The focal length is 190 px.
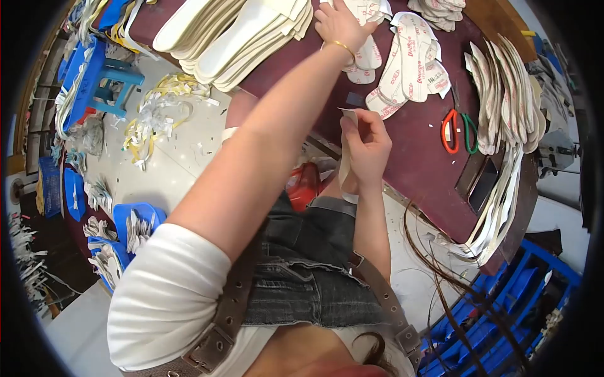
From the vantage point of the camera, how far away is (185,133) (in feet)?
3.322

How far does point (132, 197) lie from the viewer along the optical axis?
106.0 centimetres

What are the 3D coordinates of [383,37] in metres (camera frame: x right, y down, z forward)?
(0.178, -0.315, 0.296)

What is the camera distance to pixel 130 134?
3.063 ft

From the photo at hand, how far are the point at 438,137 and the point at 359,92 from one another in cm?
20.3

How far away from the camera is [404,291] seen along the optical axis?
117.7 centimetres

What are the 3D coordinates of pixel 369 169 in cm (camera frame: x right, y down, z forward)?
(10.1, -2.1, 27.0)

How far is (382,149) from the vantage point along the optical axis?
254 millimetres

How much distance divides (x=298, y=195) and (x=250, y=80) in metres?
0.335

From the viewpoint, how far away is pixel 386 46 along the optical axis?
0.979ft

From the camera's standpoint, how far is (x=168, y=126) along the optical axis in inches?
38.71

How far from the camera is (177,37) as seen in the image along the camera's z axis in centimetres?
18.0

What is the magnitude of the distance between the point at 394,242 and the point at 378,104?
1068 millimetres

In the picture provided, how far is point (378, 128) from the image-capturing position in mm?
246

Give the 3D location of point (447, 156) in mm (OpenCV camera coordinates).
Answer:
(333, -64, 342)

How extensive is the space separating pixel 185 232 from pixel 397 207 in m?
1.202
